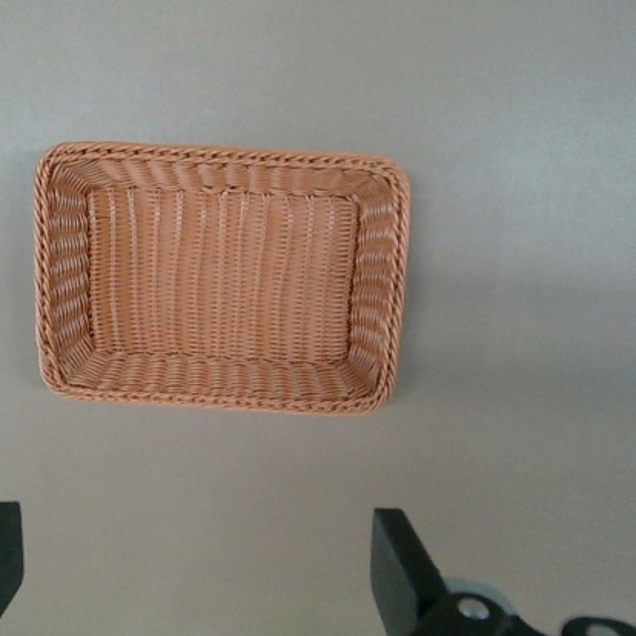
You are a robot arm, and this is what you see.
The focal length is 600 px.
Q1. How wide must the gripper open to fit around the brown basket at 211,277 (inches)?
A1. 9.6

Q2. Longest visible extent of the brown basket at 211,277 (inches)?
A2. 13.5

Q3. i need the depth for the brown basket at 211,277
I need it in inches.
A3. 24.3

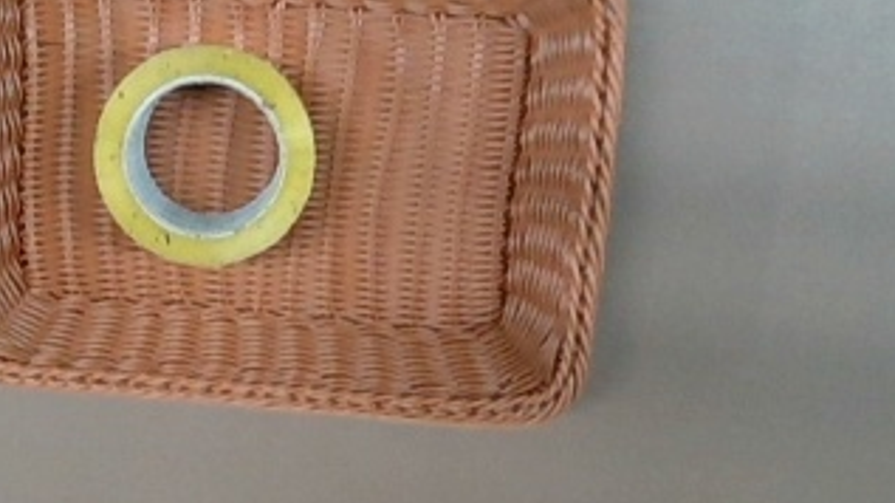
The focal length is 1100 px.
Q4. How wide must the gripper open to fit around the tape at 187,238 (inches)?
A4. 4.4

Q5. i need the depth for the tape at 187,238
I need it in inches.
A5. 22.3

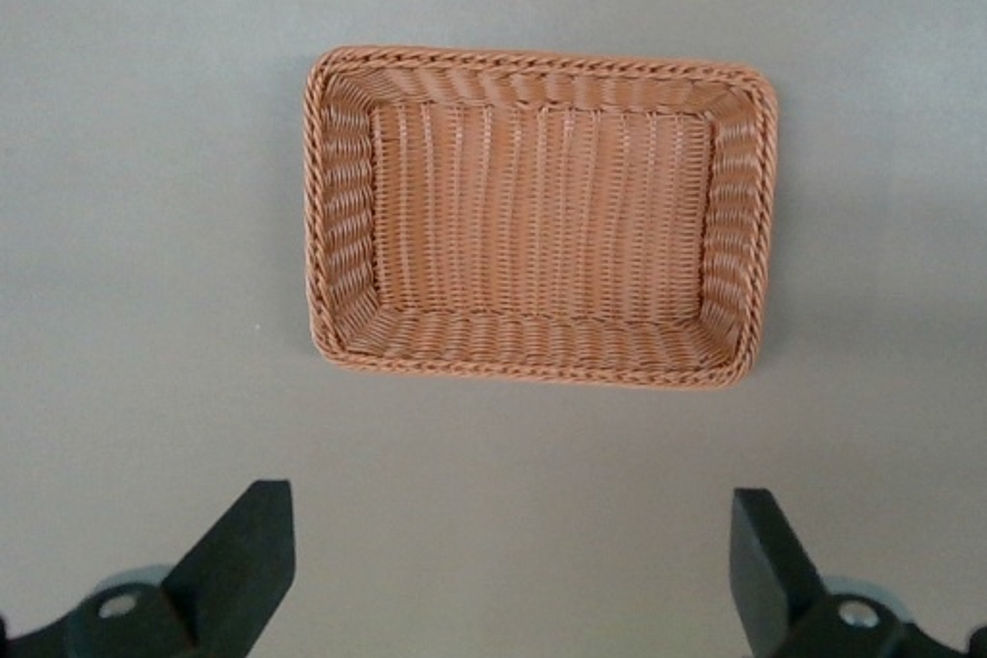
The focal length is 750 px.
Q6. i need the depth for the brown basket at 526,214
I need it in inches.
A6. 24.2

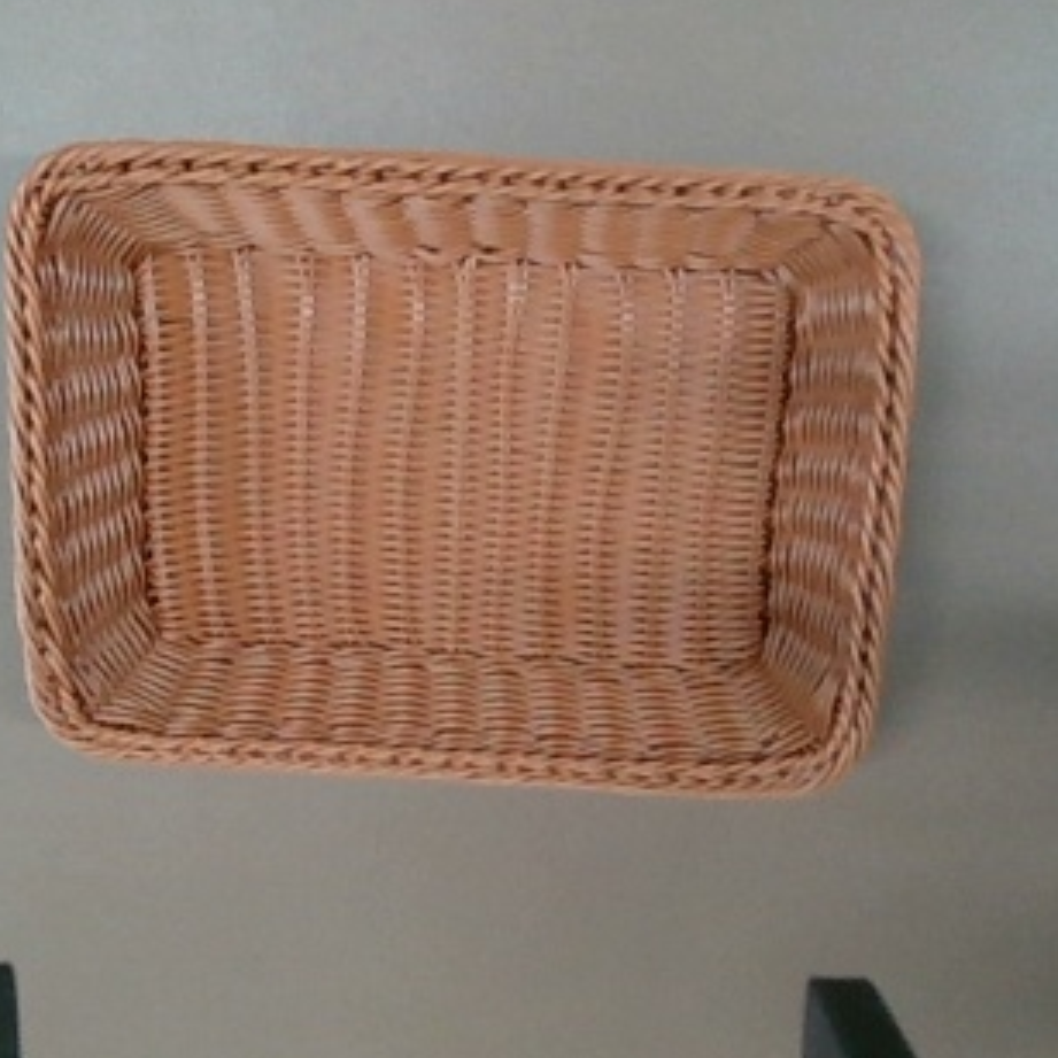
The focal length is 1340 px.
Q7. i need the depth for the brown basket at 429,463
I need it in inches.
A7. 22.8

